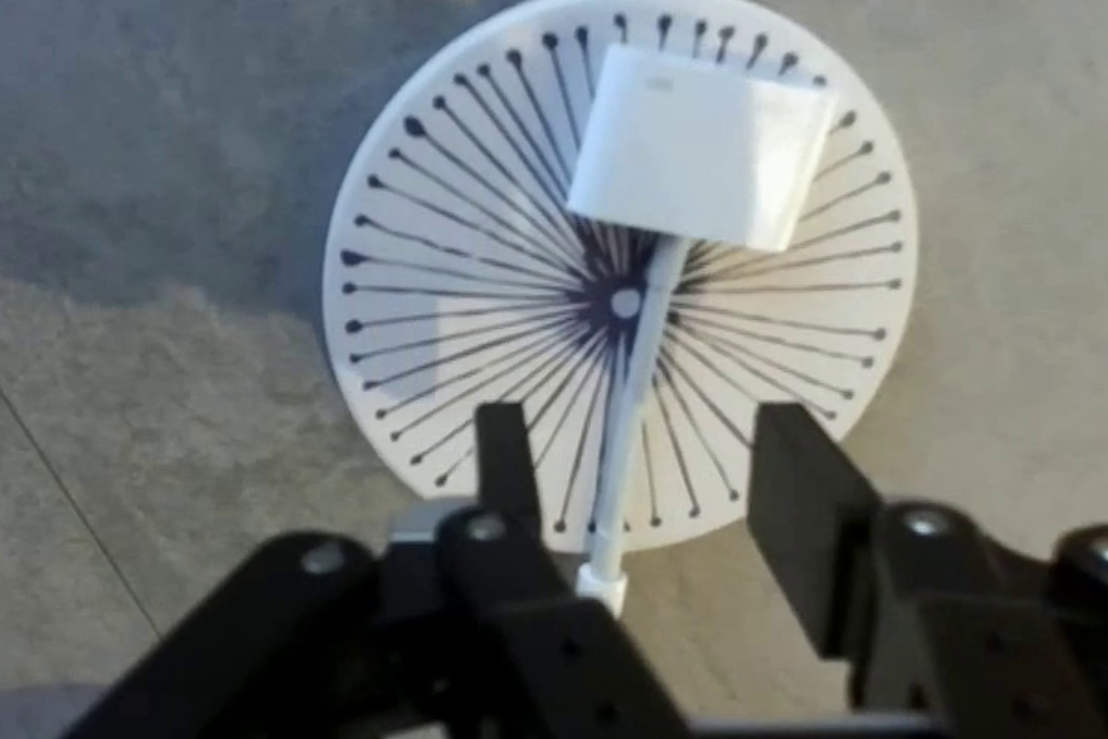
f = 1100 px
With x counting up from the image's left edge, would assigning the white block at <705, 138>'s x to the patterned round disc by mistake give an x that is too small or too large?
too large
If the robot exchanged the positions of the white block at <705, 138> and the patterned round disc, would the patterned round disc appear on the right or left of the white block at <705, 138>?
right
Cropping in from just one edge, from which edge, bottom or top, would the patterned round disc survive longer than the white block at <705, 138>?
top
